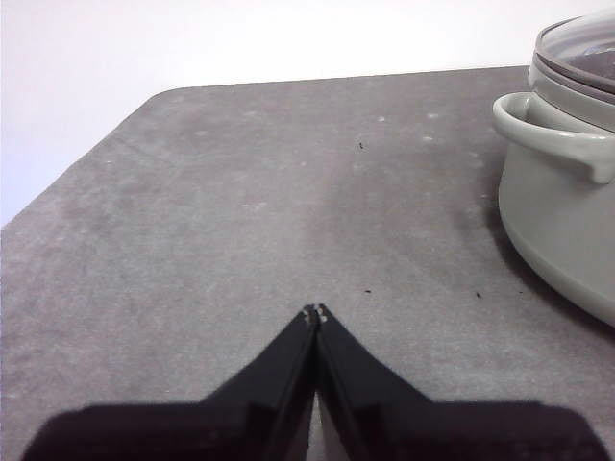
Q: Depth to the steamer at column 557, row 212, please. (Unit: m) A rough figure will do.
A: The camera is 0.25m from the steamer at column 557, row 212.
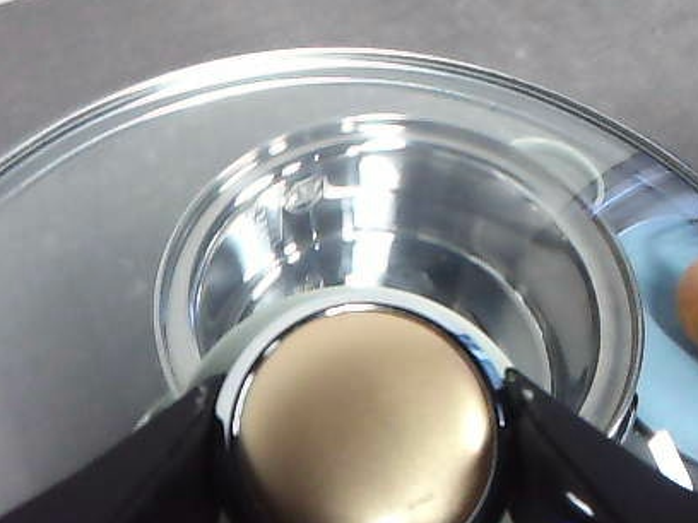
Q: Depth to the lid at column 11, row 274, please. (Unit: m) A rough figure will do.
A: The camera is 0.49m from the lid at column 11, row 274.
